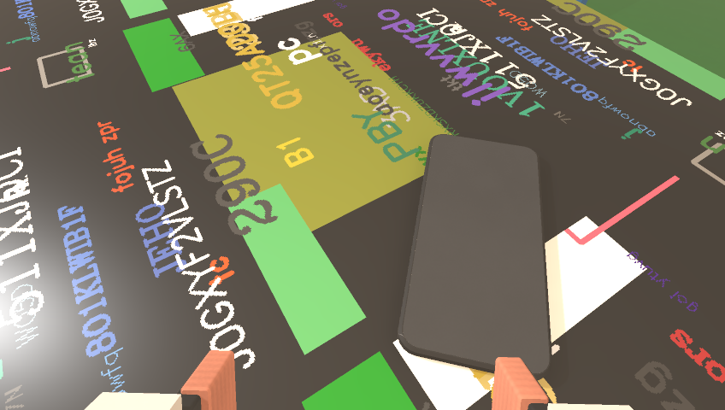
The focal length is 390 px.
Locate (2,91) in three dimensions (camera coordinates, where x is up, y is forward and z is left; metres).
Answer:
(0.086, 0.295, 0.274)

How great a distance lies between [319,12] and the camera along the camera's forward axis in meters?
0.367

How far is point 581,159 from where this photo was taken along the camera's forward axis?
0.846 feet

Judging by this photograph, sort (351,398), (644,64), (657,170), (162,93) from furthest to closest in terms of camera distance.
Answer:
1. (644,64)
2. (162,93)
3. (657,170)
4. (351,398)

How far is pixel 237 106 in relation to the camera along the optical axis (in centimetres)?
28.7

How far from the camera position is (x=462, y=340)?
17.9 centimetres

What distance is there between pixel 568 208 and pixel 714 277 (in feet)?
0.257

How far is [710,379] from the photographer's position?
0.178 meters

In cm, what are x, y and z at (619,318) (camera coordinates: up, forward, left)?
(-5.7, 19.4, -12.9)

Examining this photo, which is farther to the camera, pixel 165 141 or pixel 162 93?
pixel 162 93

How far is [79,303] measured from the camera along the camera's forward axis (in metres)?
0.197

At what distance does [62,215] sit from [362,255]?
0.587 feet

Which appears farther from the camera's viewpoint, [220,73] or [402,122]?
[220,73]

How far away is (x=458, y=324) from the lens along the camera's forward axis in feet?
0.603

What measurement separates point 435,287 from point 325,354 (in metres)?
0.063

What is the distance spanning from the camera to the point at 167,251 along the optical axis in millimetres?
215

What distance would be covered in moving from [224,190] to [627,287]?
0.768ft
